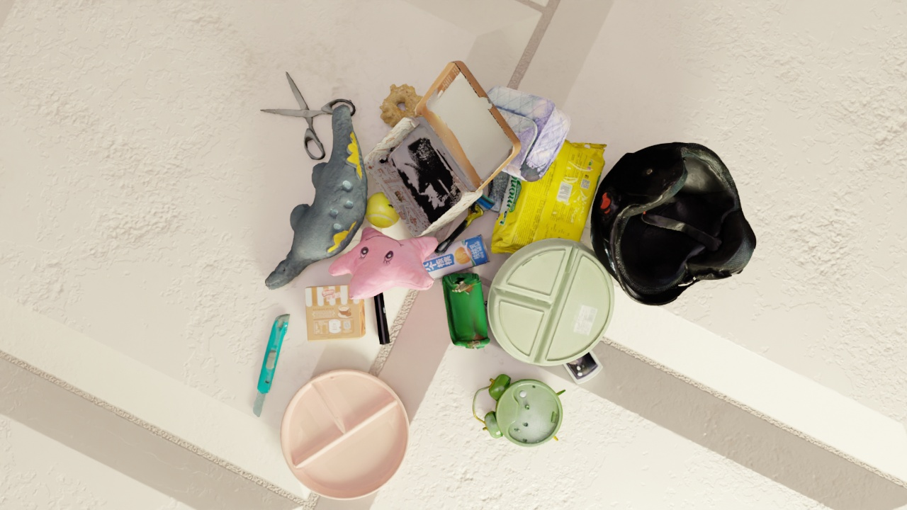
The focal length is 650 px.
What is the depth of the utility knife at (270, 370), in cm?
117.1
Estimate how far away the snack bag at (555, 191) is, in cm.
114.1
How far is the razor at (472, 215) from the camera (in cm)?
114.9
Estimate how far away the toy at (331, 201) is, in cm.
112.7
